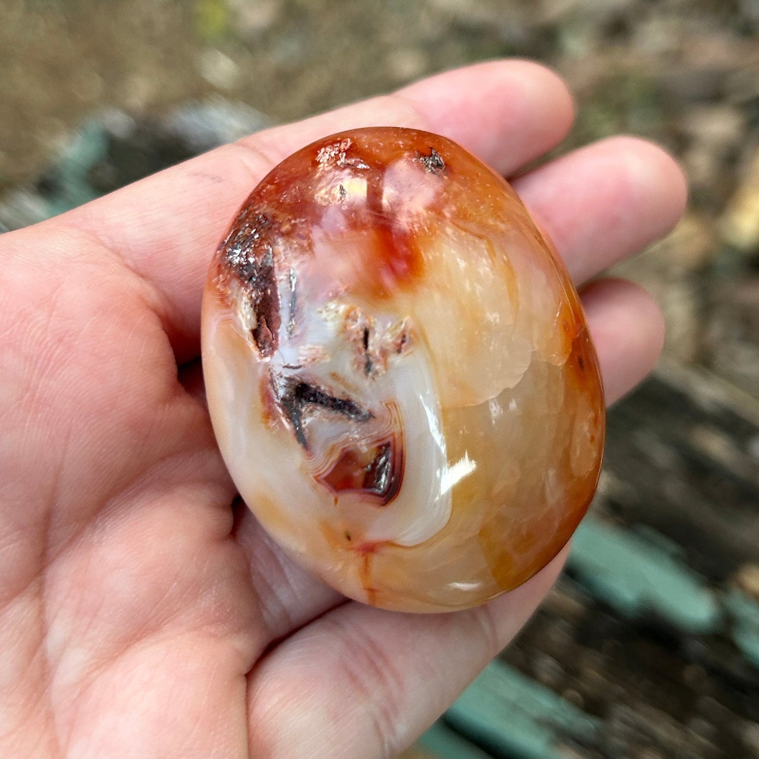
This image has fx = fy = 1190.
Of the pair the carnelian palm stone @ <400, 370> and the spot at pixel <208, 171>, the one farther out is the spot at pixel <208, 171>.
As far as I can tell, the spot at pixel <166, 269> is 18.3 cm from the camera.
As far as I can tell, the spot at pixel <685, 546> is 22.1 cm from the camera.
A string stretched from the carnelian palm stone @ <400, 370> to the spot at pixel <685, 546> would measure 9.5 cm.
The spot at pixel <329, 521> appears at a camera distance of 15.6 cm.
The segment joining the spot at pixel <329, 521> and the spot at pixel <166, 269> has a length of 5.2 cm.
